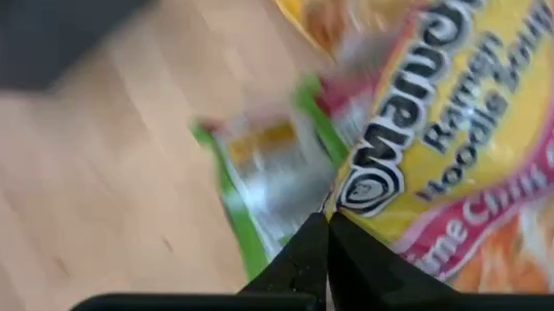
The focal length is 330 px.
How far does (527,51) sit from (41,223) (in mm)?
411

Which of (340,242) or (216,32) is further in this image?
(216,32)

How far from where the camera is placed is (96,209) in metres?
0.317

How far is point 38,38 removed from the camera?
0.257m

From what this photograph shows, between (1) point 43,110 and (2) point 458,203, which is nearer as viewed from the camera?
(2) point 458,203

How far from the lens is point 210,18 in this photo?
0.893ft

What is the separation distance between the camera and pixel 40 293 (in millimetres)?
346

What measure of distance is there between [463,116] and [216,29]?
0.712ft

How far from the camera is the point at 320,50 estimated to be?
0.224m

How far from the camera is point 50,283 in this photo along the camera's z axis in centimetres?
34.0

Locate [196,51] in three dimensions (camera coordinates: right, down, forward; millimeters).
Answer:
(-65, -85, 277)

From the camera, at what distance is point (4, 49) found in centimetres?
24.9

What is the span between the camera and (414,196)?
0.340 feet

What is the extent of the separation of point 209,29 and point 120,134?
0.124 m

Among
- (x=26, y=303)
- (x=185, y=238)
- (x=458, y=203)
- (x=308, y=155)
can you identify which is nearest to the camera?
(x=458, y=203)

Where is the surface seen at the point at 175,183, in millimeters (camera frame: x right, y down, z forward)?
(-88, 24, 289)

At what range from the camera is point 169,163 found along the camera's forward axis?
0.290m

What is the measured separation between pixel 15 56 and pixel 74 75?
55 millimetres

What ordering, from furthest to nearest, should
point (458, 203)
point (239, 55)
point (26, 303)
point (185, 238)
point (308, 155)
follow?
point (26, 303) > point (185, 238) > point (239, 55) > point (308, 155) > point (458, 203)

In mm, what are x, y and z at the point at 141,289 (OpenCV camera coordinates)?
(-126, 125, 306)

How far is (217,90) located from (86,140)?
0.142 metres

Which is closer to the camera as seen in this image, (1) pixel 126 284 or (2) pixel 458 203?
(2) pixel 458 203

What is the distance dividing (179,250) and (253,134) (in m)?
0.175
